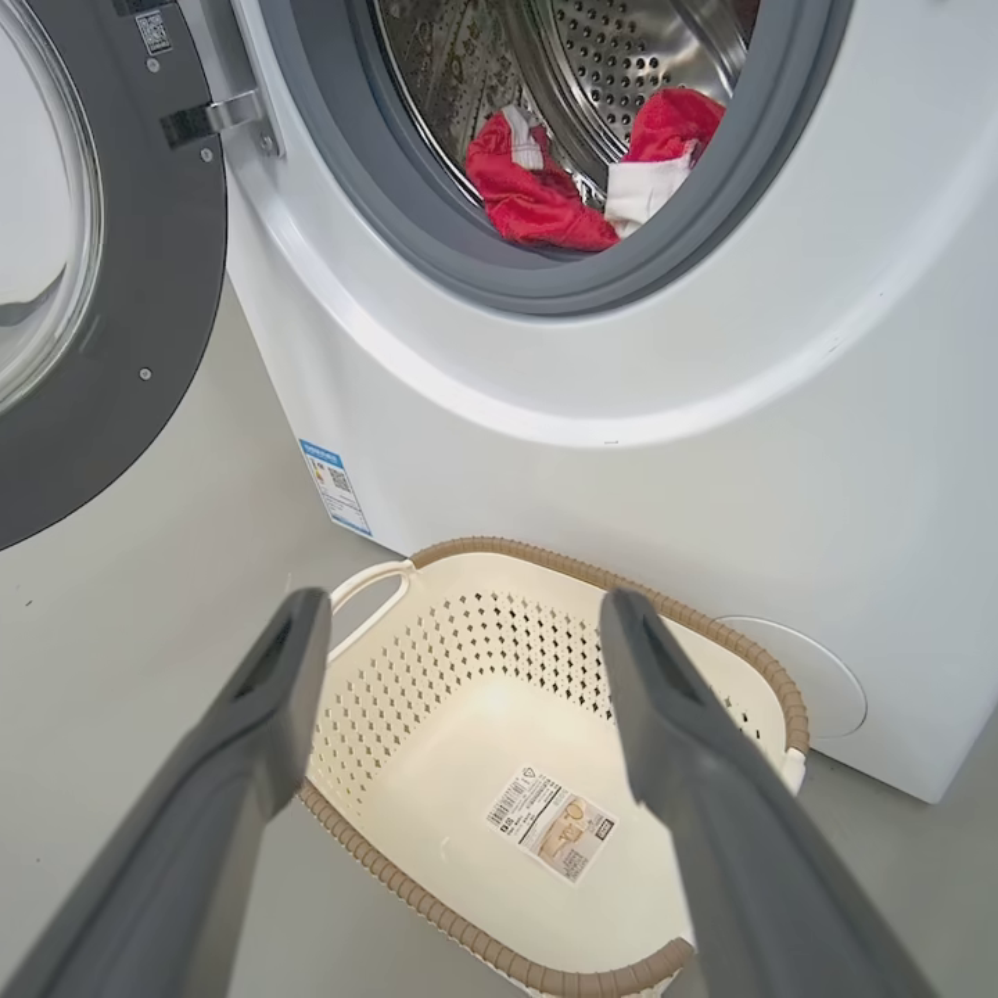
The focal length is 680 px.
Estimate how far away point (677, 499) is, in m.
0.41
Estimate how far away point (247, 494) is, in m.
0.88
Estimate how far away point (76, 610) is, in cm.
76.9
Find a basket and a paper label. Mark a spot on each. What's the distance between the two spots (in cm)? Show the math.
Basket: at (465, 788), depth: about 50.6 cm
Paper label: at (550, 822), depth: about 47.0 cm
Offset across the image: about 5.9 cm
Depth offset = 50.6 - 47.0 = 3.6 cm
Distance = sqrt(offset across the image^2 + depth offset^2) = sqrt(5.9^2 + 3.6^2) = 6.9 cm
